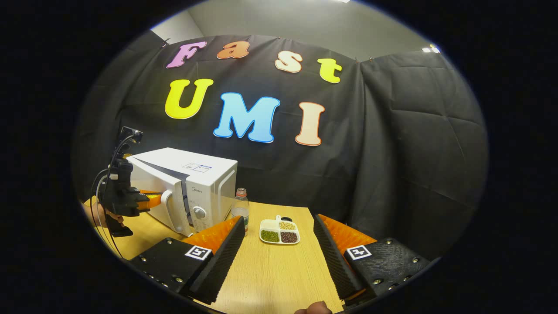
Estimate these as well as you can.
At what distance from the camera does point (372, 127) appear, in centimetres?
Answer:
64.4 centimetres
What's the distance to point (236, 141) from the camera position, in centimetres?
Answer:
77.5 centimetres
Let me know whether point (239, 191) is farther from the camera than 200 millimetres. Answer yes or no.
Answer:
yes
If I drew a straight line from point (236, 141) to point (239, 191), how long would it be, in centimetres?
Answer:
44.9 centimetres
